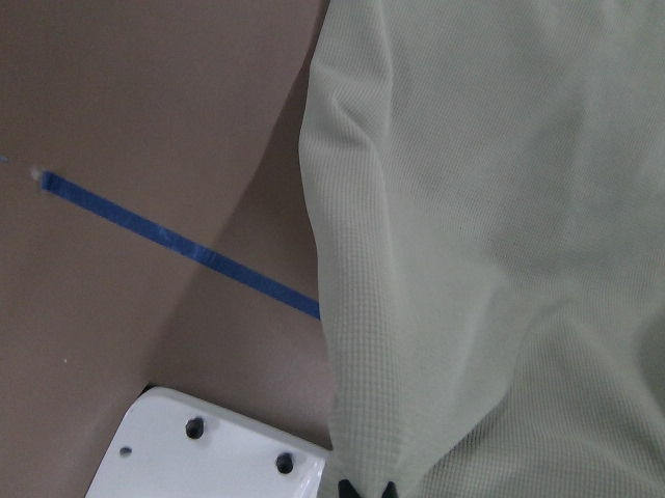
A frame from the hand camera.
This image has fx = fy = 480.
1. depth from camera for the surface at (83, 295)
273 mm
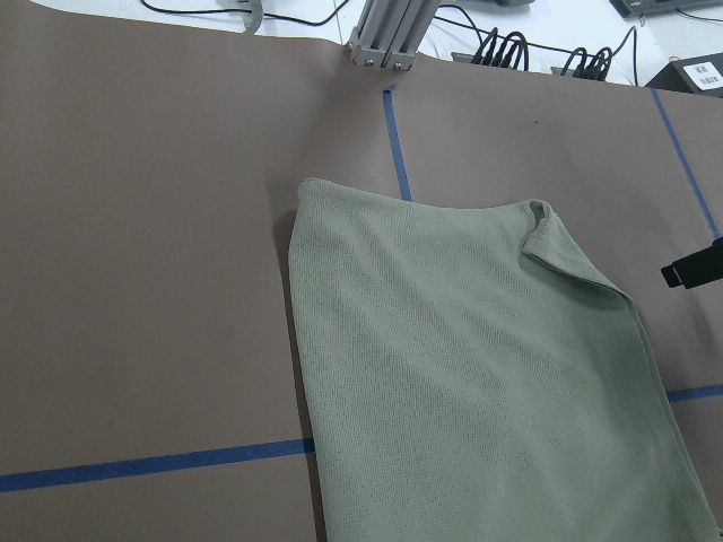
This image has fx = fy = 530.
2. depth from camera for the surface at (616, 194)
602 mm
